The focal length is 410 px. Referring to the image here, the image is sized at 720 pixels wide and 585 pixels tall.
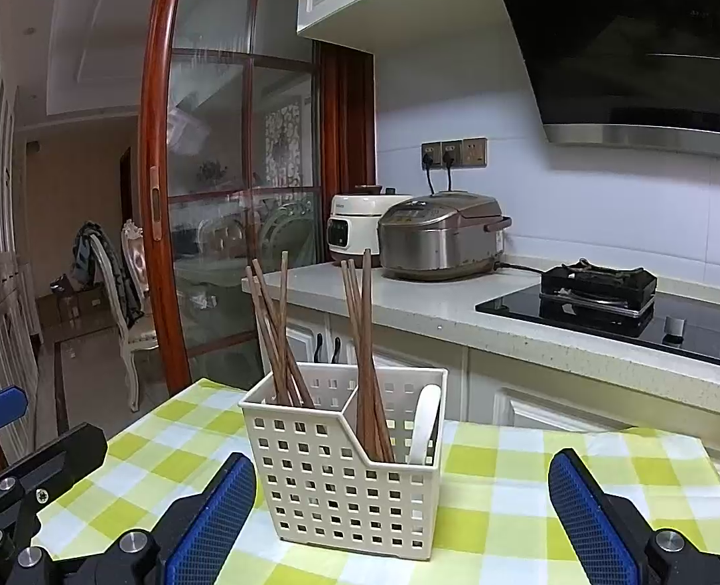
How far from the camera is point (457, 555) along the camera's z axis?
29.2 centimetres

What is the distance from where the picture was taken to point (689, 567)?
5.0cm

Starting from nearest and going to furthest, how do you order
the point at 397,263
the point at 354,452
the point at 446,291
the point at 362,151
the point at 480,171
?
1. the point at 354,452
2. the point at 446,291
3. the point at 397,263
4. the point at 480,171
5. the point at 362,151

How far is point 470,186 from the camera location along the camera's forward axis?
1.277 meters

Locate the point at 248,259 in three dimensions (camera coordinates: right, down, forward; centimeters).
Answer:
(-39.9, -12.2, 143.2)

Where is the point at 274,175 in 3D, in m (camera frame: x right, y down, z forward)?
(-0.321, -0.437, 1.463)

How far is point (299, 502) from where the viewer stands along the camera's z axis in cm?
30.3

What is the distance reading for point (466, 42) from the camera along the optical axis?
116.9 cm

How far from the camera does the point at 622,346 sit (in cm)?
50.0

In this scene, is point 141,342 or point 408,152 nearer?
point 408,152

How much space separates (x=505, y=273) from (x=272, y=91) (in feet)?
3.458

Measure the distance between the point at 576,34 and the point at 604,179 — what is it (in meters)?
0.411

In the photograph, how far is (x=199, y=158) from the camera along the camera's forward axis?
4.057 ft

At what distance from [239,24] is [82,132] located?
4318 mm

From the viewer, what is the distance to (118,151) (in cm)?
455.3

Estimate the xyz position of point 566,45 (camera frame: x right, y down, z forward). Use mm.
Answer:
(453, -602, 746)

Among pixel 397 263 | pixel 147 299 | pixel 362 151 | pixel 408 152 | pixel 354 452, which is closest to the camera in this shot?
pixel 354 452

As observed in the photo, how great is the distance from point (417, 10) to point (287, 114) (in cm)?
62.0

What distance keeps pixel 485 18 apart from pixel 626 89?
568 millimetres

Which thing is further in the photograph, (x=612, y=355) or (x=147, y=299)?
(x=147, y=299)

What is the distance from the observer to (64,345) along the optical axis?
3.646 metres

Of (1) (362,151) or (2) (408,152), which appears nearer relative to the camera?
(2) (408,152)

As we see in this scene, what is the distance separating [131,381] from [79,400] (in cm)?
68.3
